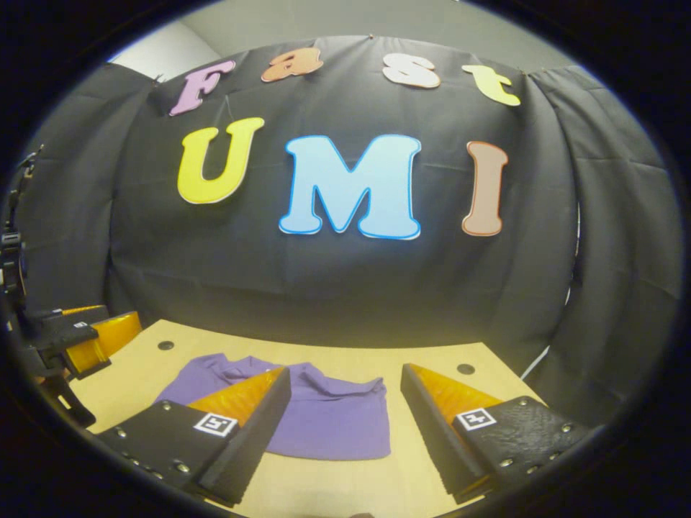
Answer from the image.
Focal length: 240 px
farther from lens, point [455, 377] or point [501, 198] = Point [501, 198]
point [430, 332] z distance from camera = 23.4 in
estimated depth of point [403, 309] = 23.0 in
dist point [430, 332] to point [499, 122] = 30.4 in
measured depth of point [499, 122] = 18.7 in
